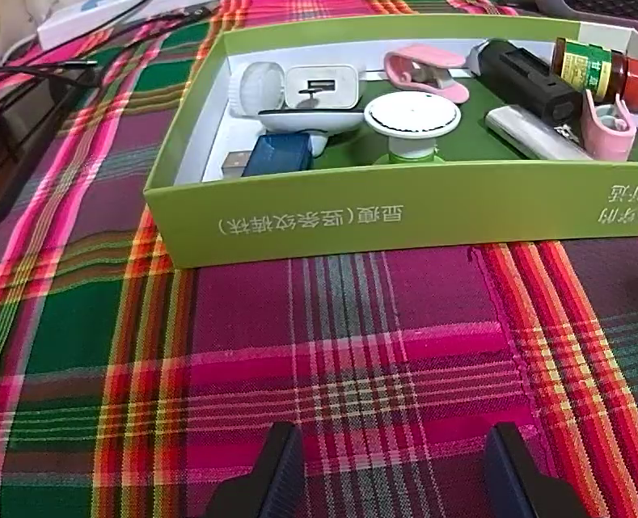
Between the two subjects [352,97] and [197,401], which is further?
[352,97]

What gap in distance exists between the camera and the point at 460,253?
16.6cm

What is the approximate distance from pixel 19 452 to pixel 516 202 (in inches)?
7.09

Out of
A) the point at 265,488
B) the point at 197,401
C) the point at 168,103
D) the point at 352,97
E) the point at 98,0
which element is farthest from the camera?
the point at 98,0

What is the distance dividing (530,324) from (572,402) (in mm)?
29

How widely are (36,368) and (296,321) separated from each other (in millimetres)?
96

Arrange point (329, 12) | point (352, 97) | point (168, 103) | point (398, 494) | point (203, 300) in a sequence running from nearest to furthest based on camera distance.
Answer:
1. point (398, 494)
2. point (203, 300)
3. point (352, 97)
4. point (168, 103)
5. point (329, 12)

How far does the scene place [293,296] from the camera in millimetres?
161

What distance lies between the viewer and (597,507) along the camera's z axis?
99 mm

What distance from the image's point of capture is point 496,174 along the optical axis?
14.3 cm

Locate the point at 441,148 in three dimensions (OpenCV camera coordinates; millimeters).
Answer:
(52, -48, 206)

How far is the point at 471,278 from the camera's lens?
0.157 m

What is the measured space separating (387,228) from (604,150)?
11.1 centimetres

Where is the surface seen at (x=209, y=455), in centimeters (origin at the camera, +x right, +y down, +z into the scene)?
(-3.1, 5.2, 12.6)

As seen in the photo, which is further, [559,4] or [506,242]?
[559,4]

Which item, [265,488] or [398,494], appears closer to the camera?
[265,488]

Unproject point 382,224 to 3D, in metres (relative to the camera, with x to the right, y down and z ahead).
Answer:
(0.020, -0.011, 0.159)

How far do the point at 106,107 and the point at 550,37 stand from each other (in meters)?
0.265

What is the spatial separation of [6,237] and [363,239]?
6.86 inches

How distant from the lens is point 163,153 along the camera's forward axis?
6.57 inches

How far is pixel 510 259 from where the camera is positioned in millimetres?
161

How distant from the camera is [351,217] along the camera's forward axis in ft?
0.516

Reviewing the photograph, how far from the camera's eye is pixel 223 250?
0.168 metres
